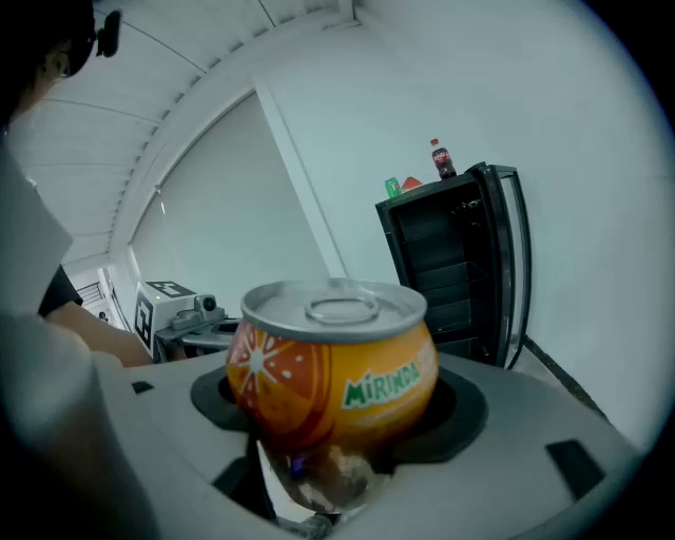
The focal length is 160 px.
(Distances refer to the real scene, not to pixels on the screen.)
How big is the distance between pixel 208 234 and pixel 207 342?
134.7 cm

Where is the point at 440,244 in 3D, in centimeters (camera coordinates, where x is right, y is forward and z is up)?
(49.4, 69.8, 12.3)

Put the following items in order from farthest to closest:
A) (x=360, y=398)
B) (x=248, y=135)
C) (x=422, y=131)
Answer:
1. (x=248, y=135)
2. (x=422, y=131)
3. (x=360, y=398)

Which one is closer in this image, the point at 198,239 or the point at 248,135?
the point at 248,135

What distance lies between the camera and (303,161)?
80.3cm

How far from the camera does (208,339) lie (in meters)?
0.14

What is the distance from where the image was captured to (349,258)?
90.7 cm

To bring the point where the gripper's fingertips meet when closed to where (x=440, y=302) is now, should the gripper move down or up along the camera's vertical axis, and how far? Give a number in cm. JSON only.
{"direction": "down", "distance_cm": 12.8}

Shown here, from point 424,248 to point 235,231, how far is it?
1189 mm

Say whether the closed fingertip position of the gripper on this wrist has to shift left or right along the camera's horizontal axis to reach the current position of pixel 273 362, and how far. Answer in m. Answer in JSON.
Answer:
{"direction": "left", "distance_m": 0.021}

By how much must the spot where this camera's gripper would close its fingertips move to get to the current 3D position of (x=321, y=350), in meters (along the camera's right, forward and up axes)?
(0.000, -0.047, 0.021)

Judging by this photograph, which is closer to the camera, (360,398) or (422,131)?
(360,398)

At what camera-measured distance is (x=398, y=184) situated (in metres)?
0.66

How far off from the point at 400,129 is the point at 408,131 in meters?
0.04

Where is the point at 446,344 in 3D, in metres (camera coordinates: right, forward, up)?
(0.559, 0.692, -0.391)

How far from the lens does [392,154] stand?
0.65 m

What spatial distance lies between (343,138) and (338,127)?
8.0cm

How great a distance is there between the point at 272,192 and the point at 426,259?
94.4 centimetres

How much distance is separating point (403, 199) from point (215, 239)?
130.7 centimetres

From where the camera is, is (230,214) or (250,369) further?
(230,214)

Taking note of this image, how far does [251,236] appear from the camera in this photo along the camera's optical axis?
97.6 centimetres

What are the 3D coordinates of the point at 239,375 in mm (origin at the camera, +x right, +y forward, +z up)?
(-48, 62, -52)

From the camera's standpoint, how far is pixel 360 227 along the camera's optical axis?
2.719 feet

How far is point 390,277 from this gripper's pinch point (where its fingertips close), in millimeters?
809

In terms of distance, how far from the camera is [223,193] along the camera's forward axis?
929 mm

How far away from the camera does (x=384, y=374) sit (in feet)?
0.20

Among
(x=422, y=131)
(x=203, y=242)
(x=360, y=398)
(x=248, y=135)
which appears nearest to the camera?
(x=360, y=398)
